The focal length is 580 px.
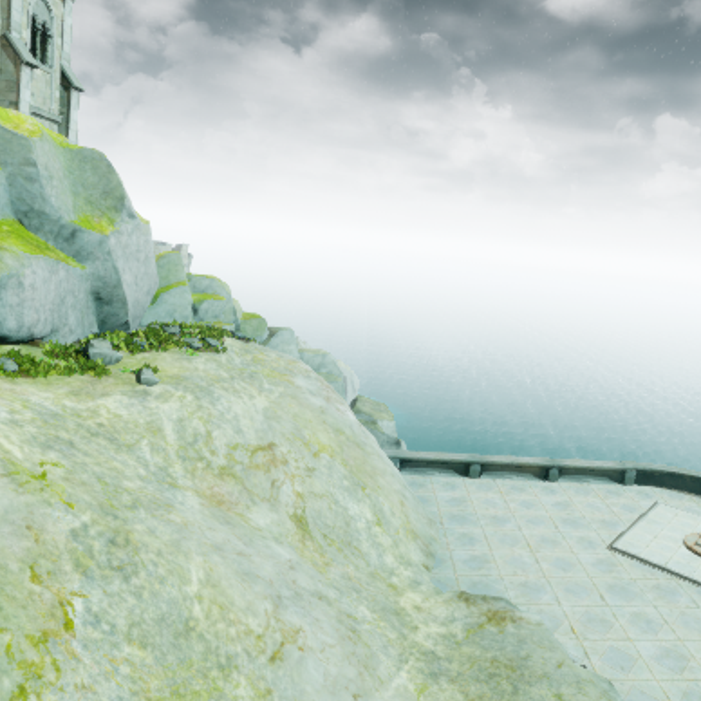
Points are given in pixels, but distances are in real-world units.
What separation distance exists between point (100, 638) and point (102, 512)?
2.49 m

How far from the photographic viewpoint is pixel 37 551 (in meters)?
10.5

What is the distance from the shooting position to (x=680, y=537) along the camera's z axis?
21303 mm

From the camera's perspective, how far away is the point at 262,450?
18058 mm

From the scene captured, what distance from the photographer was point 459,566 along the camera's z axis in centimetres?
1934

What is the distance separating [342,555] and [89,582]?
800cm

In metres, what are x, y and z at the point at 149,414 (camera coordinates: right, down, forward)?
(-5.31, 1.62, 17.19)

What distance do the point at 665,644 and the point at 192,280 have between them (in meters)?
22.8

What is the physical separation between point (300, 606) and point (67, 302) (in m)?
13.1

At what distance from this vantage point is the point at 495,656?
48.2 feet

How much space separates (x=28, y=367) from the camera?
1744 cm

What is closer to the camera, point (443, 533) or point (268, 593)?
point (268, 593)

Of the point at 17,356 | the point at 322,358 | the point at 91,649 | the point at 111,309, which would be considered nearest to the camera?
the point at 91,649

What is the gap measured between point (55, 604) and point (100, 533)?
1691mm

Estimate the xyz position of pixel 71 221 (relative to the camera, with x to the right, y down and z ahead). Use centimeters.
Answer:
(-933, -459, 2121)

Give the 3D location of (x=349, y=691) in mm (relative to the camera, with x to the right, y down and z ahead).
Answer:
(137, 6795, 12636)

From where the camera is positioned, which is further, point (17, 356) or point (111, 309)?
point (111, 309)

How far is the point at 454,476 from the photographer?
26440 mm

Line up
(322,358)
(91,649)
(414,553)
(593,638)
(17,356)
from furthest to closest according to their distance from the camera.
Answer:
(322,358), (414,553), (17,356), (593,638), (91,649)

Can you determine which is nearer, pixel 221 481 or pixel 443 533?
pixel 221 481

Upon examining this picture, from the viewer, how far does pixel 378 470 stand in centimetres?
2130

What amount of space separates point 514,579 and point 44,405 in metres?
14.2

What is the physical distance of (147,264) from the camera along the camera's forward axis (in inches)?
944
